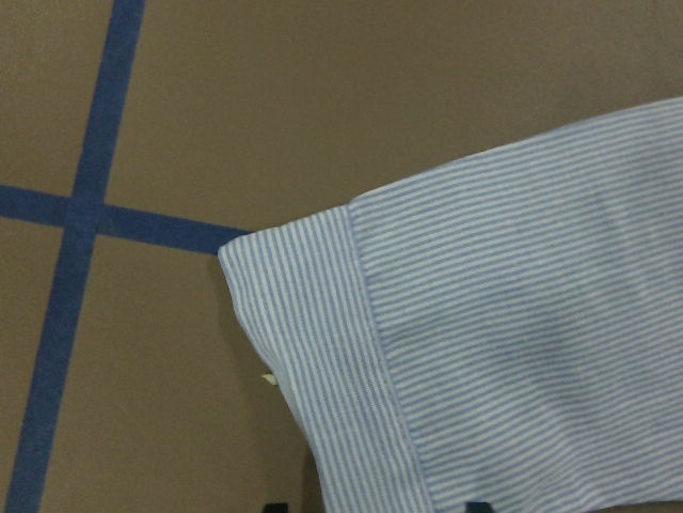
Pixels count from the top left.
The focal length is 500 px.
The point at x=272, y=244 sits 15.7cm from the camera.
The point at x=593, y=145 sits 17.3cm from the camera.
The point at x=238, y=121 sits 16.0cm from the camera.
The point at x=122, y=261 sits 15.4cm from the camera.
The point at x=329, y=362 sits 15.5cm from the camera.
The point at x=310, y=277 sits 15.7cm from the camera.
